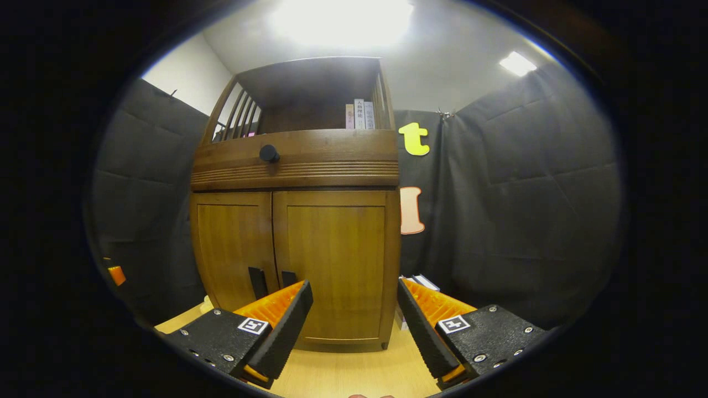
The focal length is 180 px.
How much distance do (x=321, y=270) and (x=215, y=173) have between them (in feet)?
1.25

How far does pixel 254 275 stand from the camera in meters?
0.33

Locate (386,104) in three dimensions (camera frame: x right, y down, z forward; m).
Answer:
(0.087, -0.319, 0.421)

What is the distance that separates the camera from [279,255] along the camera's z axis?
349 millimetres

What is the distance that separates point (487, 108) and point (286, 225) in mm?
1103

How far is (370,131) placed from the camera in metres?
0.38

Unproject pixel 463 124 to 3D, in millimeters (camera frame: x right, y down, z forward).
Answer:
(659, -548, 820)

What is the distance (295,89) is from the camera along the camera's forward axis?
555 millimetres

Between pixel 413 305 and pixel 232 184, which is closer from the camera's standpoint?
pixel 413 305

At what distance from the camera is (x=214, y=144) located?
344 mm

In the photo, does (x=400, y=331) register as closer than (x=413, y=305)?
No

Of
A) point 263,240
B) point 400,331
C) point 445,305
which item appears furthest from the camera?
point 400,331

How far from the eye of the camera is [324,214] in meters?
0.36

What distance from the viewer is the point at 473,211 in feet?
2.38

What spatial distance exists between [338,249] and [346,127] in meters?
0.50

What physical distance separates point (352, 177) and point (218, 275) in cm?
47.4

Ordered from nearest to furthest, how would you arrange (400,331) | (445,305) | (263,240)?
(445,305) < (263,240) < (400,331)

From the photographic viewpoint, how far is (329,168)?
36.7cm

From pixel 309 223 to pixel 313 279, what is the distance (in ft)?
0.48

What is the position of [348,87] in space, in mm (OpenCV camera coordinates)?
(-27, -527, 558)

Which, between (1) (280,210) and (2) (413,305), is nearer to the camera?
(2) (413,305)

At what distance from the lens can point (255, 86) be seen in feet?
1.57

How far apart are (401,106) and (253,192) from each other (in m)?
1.23
